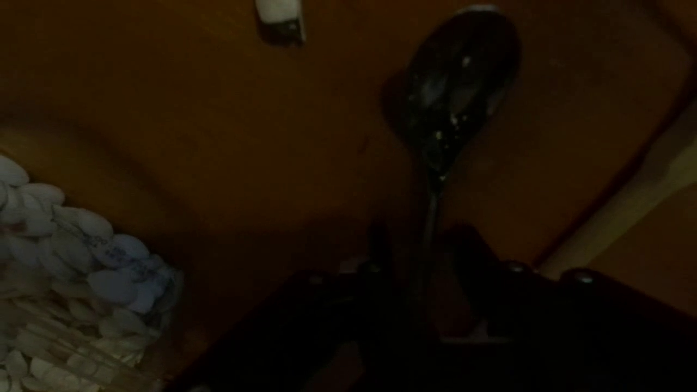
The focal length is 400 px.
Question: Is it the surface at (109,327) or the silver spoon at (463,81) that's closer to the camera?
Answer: The silver spoon at (463,81) is in front.

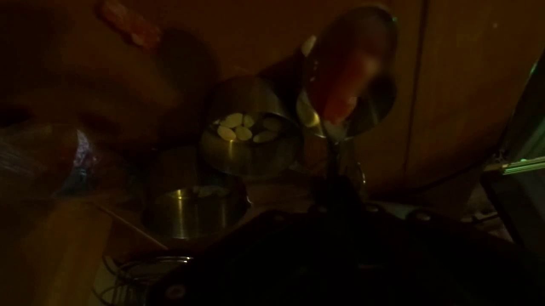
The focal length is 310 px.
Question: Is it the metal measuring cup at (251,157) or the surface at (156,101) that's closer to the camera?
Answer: The surface at (156,101) is in front.

